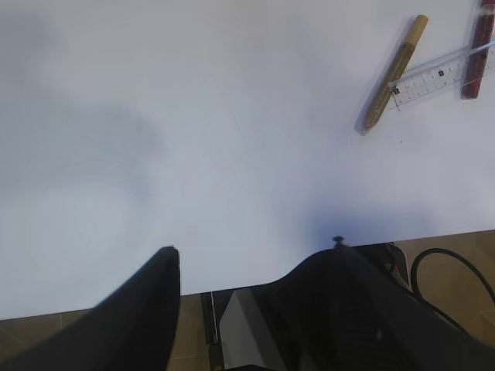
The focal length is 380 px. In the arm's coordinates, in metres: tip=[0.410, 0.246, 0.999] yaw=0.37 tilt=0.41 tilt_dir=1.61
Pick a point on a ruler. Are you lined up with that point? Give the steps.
Ruler: pixel (428, 80)
Spot straight below the gripper: (215, 211)
Offset right in the image ≈ 0.211 m
Offset up in the image ≈ 0.130 m
Image right, in the arm's axes = (cos(yaw), sin(yaw)) = (cos(0.37), sin(0.37)) = (0.932, 0.362)
Image up, in the arm's axes = (-sin(yaw), cos(yaw)) = (-0.362, 0.932)
Move = offset right × image right + offset up × image up = 0.211 × (0.932, 0.362) + 0.130 × (-0.362, 0.932) = (0.150, 0.198) m
Goal = tip + move = (0.410, 0.246) + (0.150, 0.198) = (0.560, 0.444) m
Distance to move = √(0.150² + 0.198²) = 0.248 m
Lined up (within 0.02 m)? 0.248 ≥ 0.02, so no
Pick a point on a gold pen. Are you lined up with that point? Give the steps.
Gold pen: pixel (380, 100)
Spot straight below the gripper: (215, 211)
Offset right in the image ≈ 0.157 m
Offset up in the image ≈ 0.108 m
Image right, in the arm's axes = (cos(yaw), sin(yaw)) = (cos(0.37), sin(0.37)) = (0.932, 0.362)
Image up, in the arm's axes = (-sin(yaw), cos(yaw)) = (-0.362, 0.932)
Move = offset right × image right + offset up × image up = 0.157 × (0.932, 0.362) + 0.108 × (-0.362, 0.932) = (0.107, 0.157) m
Goal = tip + move = (0.410, 0.246) + (0.107, 0.157) = (0.517, 0.403) m
Distance to move = √(0.107² + 0.157²) = 0.190 m
Lined up (within 0.02 m)? 0.190 ≥ 0.02, so no
